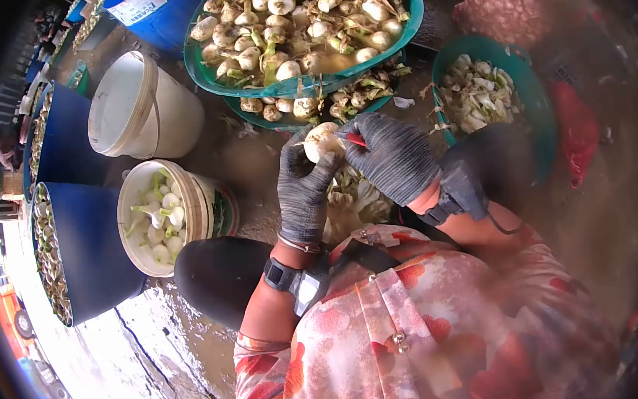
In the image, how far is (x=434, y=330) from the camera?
0.531ft

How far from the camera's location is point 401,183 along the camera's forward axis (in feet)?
0.805

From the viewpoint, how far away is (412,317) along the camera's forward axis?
182 mm

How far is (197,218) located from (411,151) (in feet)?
1.482

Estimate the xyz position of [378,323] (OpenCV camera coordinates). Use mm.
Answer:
(55, 117, 195)

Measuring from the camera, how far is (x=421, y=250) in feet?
1.006

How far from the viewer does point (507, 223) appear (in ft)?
0.774

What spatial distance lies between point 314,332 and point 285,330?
0.266 feet

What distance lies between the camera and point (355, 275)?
311 mm

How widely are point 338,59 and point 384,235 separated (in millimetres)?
332

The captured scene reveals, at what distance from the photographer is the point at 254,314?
29.1 centimetres

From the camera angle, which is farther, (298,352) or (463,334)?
(298,352)

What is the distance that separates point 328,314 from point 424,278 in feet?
0.358

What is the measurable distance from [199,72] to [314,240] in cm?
41.7

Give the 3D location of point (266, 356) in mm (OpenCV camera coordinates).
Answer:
(-75, 214, 262)

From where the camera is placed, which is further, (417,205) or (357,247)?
(357,247)

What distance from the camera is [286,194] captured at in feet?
0.970

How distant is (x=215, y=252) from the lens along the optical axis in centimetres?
36.5

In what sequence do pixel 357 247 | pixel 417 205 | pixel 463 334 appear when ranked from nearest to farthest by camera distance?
pixel 463 334 → pixel 417 205 → pixel 357 247

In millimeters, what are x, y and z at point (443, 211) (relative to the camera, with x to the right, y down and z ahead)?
(146, 15, 248)

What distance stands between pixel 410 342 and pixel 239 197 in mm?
809

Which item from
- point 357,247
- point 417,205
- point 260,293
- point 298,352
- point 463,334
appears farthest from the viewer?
point 357,247
